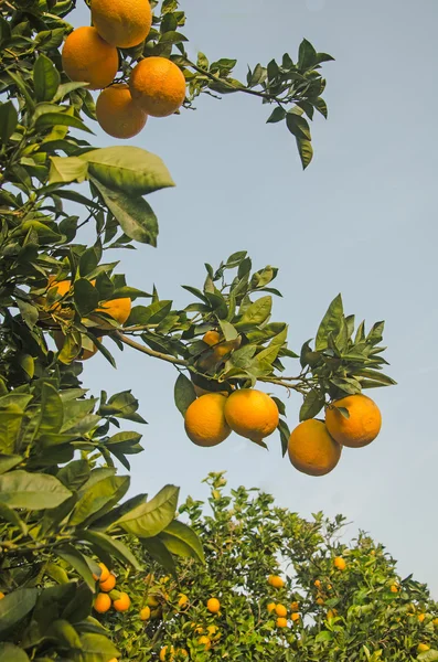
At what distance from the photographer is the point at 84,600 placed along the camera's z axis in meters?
1.11

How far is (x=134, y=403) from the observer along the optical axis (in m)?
2.03

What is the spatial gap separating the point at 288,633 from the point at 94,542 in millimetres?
4098

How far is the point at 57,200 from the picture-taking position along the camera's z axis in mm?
1989

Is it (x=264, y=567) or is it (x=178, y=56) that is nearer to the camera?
(x=178, y=56)

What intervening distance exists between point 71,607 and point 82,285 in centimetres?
81

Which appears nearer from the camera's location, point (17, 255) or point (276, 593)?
point (17, 255)

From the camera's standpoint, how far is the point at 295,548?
5.41 metres

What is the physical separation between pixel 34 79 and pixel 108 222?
97 centimetres

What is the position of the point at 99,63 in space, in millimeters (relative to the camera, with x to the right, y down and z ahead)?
(-319, -717, 1665)

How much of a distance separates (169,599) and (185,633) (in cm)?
28

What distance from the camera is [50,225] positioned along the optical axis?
1957mm

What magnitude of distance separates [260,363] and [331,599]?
11.2 ft

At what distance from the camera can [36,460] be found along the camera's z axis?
1.16m

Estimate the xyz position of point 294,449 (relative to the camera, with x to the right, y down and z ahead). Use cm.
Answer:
(24, 37, 195)

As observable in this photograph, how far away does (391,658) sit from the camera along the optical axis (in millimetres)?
4258

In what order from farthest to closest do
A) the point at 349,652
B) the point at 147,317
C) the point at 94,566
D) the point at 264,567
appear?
1. the point at 264,567
2. the point at 349,652
3. the point at 147,317
4. the point at 94,566

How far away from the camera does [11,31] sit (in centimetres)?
175

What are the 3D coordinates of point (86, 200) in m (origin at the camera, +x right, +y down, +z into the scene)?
(-0.27, -0.26, 1.25)

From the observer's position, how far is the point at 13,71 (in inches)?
70.7

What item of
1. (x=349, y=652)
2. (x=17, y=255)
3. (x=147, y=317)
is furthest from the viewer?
(x=349, y=652)

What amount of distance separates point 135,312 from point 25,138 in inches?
32.0

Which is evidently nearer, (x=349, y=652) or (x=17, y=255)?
(x=17, y=255)
